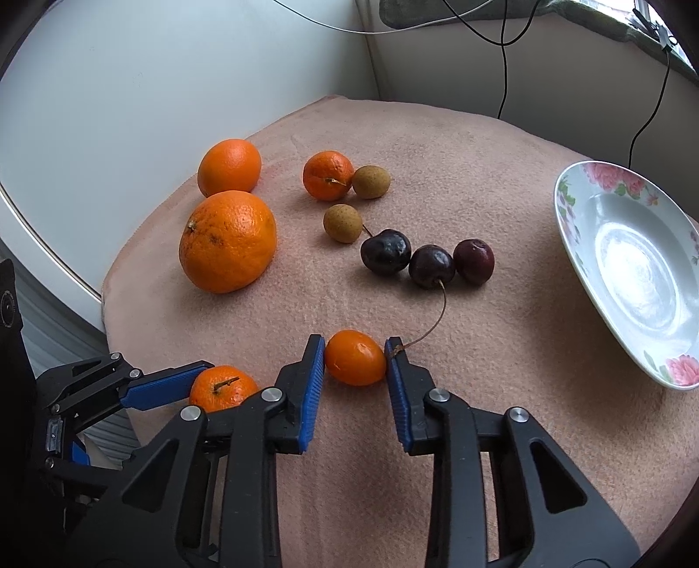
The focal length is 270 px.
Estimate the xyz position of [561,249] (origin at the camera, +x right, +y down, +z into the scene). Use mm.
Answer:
(135, -17, 134)

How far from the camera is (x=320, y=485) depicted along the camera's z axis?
0.093 m

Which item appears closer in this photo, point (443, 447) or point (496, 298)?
point (443, 447)

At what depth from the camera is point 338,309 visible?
14.7 centimetres

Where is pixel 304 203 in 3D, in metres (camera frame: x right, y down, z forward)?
(-0.039, -0.061, 0.216)

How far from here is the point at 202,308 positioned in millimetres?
171

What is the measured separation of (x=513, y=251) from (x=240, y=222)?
166mm

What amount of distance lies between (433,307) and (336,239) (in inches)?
3.09

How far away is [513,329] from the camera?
0.117 m

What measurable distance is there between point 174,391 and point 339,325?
0.099 m

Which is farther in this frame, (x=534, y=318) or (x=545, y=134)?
(x=545, y=134)

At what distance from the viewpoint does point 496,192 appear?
0.174 metres

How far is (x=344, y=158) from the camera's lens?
0.650ft

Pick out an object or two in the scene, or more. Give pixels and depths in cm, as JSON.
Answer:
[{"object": "floral white plate", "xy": [568, 227], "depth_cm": 11.1}, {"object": "kumquat", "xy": [355, 357], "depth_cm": 10.7}]

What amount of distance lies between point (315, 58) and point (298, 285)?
0.405m

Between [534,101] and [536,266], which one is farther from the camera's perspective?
[534,101]

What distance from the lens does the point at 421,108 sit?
0.289 metres

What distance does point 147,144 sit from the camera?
227mm
